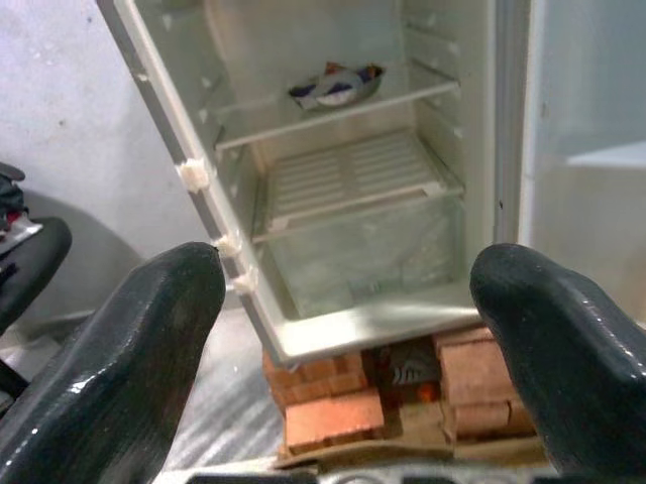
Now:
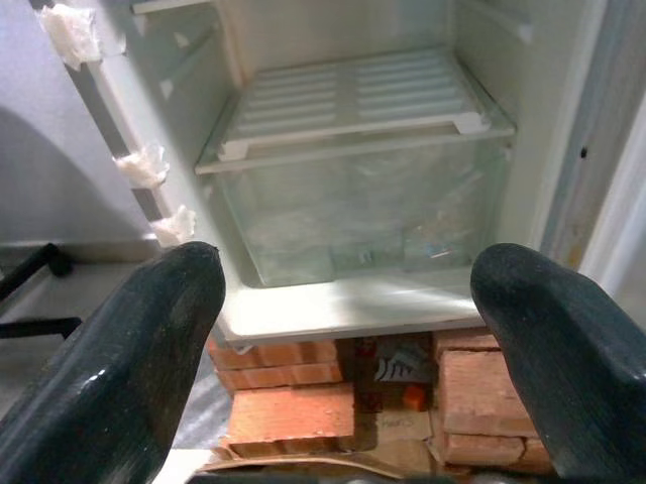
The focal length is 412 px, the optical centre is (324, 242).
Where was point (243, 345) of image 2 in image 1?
[293, 363]
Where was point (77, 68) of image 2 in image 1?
[196, 192]
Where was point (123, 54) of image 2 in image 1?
[216, 178]
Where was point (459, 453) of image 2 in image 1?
[465, 421]
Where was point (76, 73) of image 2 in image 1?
[195, 195]
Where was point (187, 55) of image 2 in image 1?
[237, 163]
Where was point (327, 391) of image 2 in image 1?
[358, 395]
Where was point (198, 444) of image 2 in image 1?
[259, 455]
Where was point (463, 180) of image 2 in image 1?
[436, 224]
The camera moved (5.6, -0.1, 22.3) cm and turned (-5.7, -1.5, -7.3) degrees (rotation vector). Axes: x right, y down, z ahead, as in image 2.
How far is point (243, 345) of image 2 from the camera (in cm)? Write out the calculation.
Match in image 1: (293, 363)
Lens distortion: small
Corrected for the turn = (293, 363) rotated by (5.7, 1.5, 7.3) degrees = (292, 315)
Disparity in x = 292 - 243 = 49 px
Pixels from centre = 292 - 324 = -32 px
Depth = (focal length * move right - pixels from centre * move ahead) / disparity = (412 * 5.6 - (-32) * 22.3) / 49 = (2307.2 - (-713.6)) / 49 = 3020.8 / 49 = 61.6 cm
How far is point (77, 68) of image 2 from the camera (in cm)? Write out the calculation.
Match in image 1: (196, 192)
Lens distortion: small
Corrected for the turn = (196, 192) rotated by (5.7, 1.5, 7.3) degrees = (215, 135)
Disparity in x = 215 - 77 = 138 px
Pixels from centre = 215 - 324 = -109 px
Depth = (focal length * move right - pixels from centre * move ahead) / disparity = (412 * 5.6 - (-109) * 22.3) / 138 = (2307.2 - (-2430.7)) / 138 = 4737.9 / 138 = 34.3 cm
